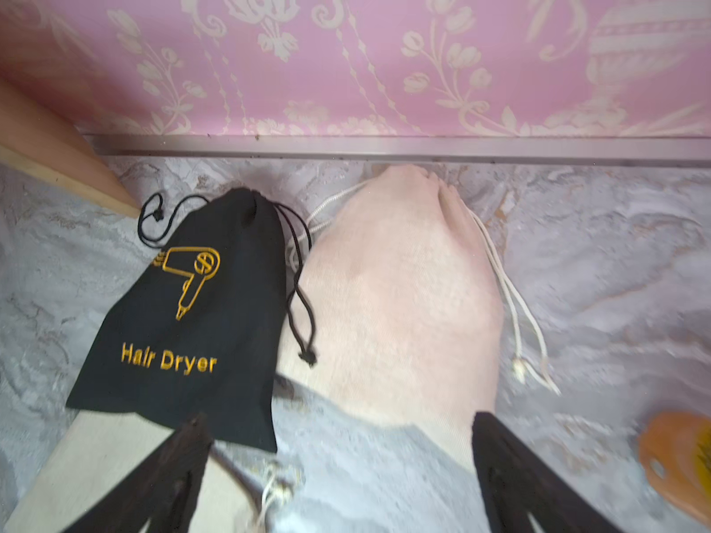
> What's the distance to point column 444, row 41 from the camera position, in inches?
9.3 inches
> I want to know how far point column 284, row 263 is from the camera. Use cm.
28.3 centimetres
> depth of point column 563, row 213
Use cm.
29.7 centimetres
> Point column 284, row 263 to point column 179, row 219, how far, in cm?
17.6 centimetres
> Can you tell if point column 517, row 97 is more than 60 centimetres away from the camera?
no
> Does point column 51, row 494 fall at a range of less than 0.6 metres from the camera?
yes
